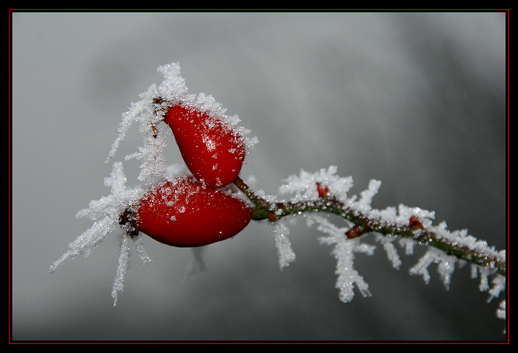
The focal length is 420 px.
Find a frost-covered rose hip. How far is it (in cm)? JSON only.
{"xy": [190, 213], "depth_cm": 6.7}
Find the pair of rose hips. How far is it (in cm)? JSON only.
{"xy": [192, 196], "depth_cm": 6.7}
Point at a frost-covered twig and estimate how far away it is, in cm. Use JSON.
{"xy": [273, 209], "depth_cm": 6.9}
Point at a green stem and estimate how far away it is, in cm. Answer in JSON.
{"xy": [367, 225], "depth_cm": 6.8}
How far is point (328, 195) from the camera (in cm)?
6.9
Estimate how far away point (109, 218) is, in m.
0.069
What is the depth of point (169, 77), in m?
0.068
